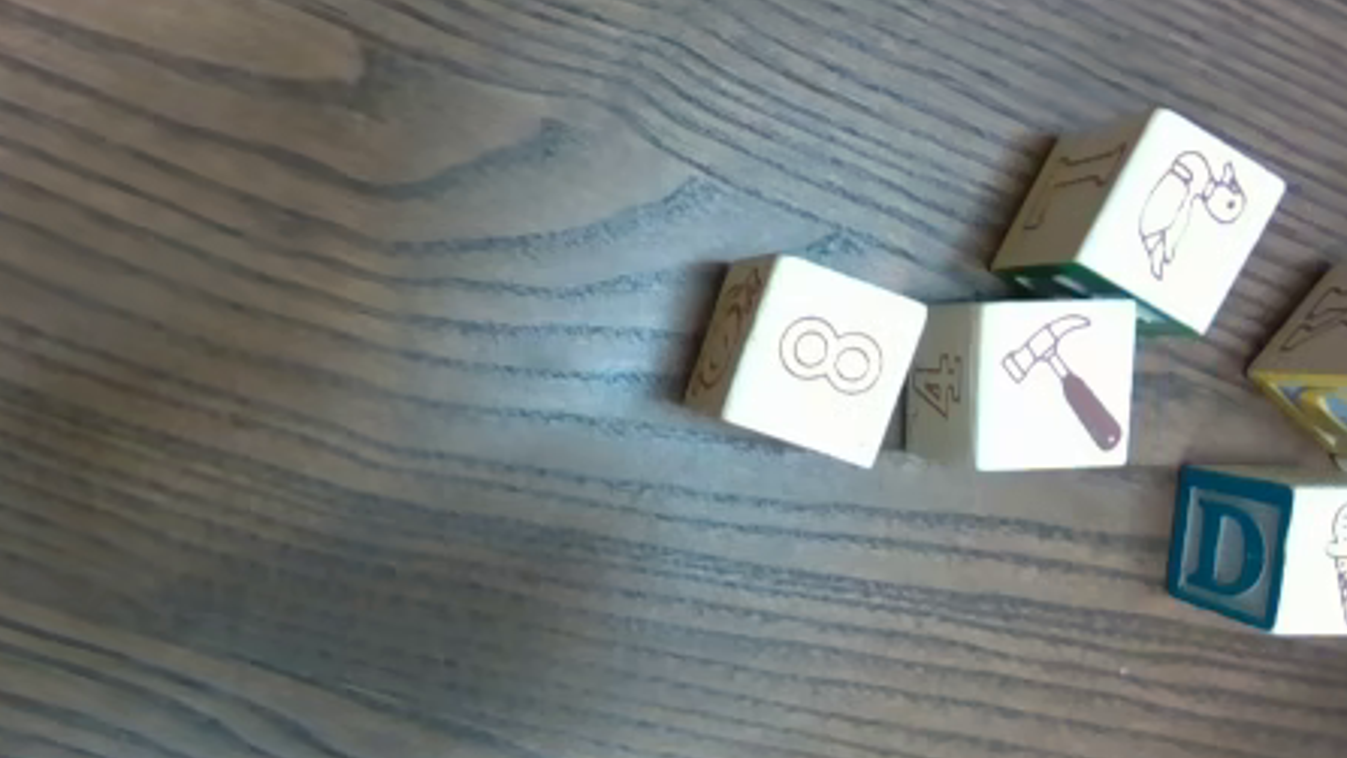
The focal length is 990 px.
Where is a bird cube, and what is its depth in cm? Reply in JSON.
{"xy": [1149, 203], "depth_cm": 17.1}
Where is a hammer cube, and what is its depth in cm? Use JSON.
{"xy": [1019, 382], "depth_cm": 17.3}
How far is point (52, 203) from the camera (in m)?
0.179
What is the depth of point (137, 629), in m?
0.191
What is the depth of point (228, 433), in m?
0.188
